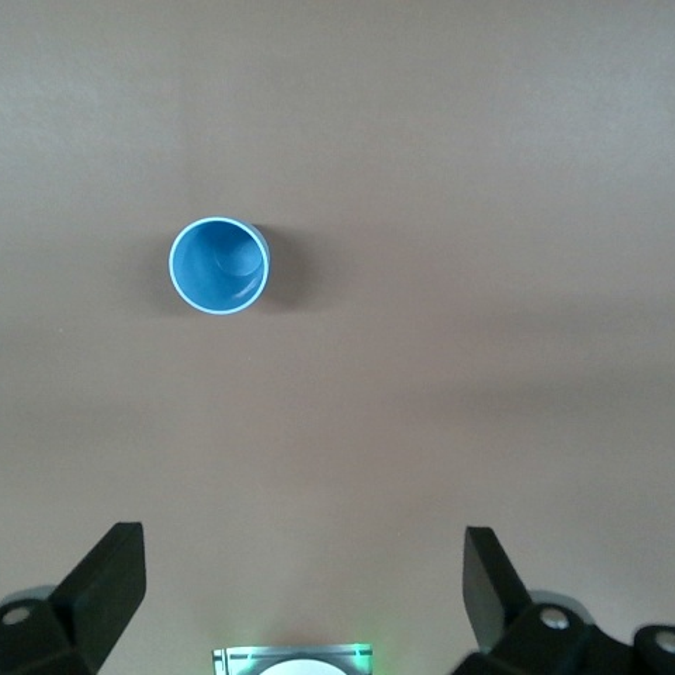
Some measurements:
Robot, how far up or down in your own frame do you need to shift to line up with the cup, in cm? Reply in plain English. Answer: That's 10.0 centimeters up, gripper frame.
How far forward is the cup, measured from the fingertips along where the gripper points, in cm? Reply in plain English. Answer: About 37.6 centimeters along the axis.
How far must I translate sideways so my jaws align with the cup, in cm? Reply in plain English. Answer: I'd say 10.5 centimeters to the left.
